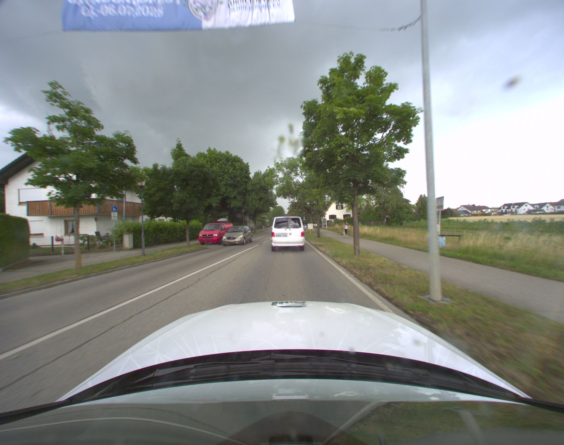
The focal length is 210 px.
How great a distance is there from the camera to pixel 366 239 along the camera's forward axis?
18513 mm

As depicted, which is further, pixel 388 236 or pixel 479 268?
pixel 388 236

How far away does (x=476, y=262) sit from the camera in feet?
25.0

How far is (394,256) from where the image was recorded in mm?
9369

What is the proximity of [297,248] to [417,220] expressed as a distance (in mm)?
44683

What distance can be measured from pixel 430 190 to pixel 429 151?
29.9 inches

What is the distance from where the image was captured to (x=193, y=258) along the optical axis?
10.5 metres

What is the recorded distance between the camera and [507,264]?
6771mm

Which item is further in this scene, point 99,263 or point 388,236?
point 388,236

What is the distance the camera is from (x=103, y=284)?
631 centimetres

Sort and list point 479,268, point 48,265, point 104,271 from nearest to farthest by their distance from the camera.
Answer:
point 479,268 → point 104,271 → point 48,265

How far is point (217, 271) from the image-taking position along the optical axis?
7174 mm

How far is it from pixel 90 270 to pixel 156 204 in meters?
5.78

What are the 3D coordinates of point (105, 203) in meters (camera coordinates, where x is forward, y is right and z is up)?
(8.72, -7.44, 0.72)

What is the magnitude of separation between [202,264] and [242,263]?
5.53 feet

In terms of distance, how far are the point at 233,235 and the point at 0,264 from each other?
37.1 feet

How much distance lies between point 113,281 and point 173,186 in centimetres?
771

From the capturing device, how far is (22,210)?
18300 millimetres

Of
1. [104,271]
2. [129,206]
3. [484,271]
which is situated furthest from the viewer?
[129,206]

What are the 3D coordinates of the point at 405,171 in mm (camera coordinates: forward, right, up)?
(48281, 27314, 11151)

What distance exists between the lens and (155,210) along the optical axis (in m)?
12.7

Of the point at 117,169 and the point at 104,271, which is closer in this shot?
the point at 104,271

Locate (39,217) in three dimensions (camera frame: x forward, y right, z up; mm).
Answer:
(16979, -19833, 308)
